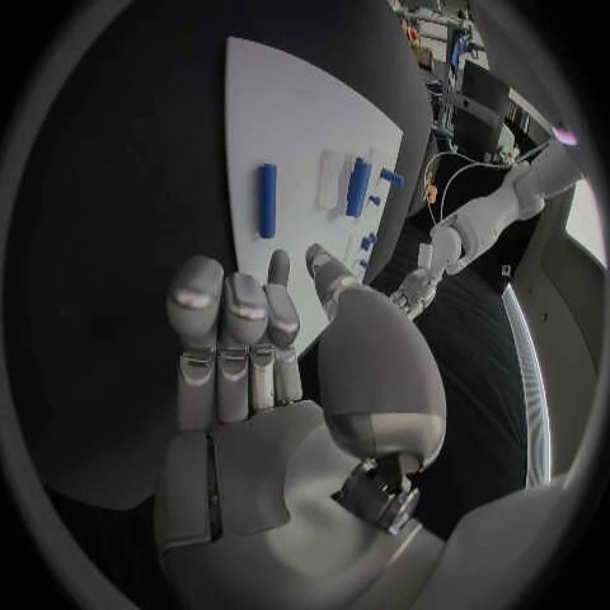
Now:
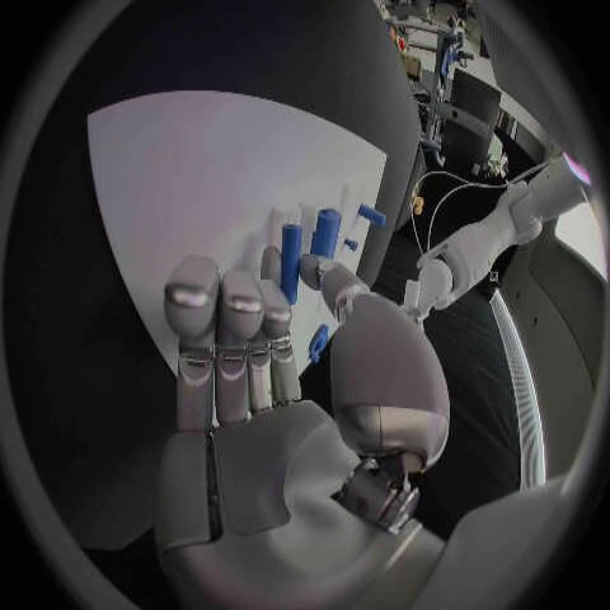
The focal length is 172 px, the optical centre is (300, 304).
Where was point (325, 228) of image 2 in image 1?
[360, 172]
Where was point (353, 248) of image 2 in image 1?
[377, 203]
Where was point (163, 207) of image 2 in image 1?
[262, 117]
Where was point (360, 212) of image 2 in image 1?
[382, 175]
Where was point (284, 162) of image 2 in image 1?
[333, 115]
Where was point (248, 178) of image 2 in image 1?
[312, 119]
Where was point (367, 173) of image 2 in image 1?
[387, 142]
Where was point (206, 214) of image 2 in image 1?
[286, 134]
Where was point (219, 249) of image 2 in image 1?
[289, 163]
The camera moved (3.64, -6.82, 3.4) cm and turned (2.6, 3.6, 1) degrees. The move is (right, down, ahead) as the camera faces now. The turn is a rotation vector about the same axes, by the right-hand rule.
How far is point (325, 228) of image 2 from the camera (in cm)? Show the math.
Match in image 1: (360, 172)
Lens distortion: too large to triangulate
Estimated depth ≈ 15.7 cm
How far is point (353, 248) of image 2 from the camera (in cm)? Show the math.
Match in image 1: (377, 203)
Lens distortion: too large to triangulate
Estimated depth ≈ 25.0 cm
